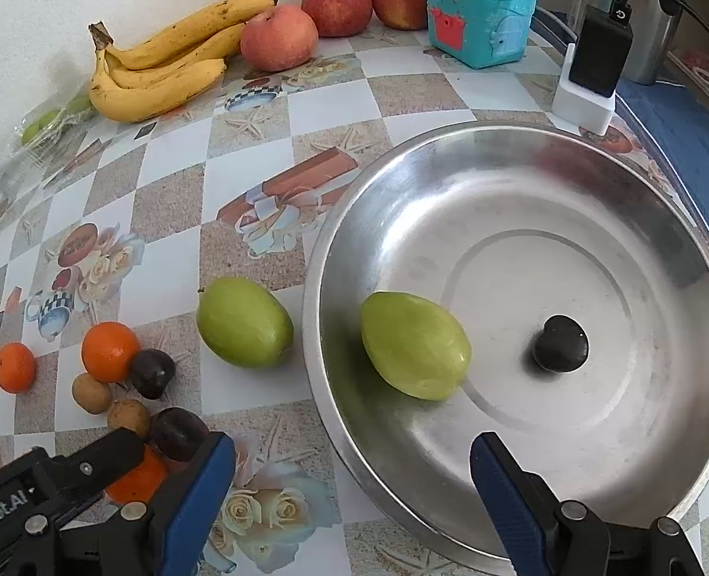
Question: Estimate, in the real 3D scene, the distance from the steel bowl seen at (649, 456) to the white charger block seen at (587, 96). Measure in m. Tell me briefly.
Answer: It comes to 0.247 m.

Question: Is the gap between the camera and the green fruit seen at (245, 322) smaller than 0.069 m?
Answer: No

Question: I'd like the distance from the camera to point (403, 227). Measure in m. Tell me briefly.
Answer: It's about 0.193 m away.

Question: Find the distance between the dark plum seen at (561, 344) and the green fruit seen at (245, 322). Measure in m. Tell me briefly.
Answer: About 0.138 m, straight-line.

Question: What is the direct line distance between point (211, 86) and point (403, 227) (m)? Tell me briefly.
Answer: I'd say 0.270 m.

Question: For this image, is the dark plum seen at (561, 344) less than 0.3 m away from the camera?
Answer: Yes

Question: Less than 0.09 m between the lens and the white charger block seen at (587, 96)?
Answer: No

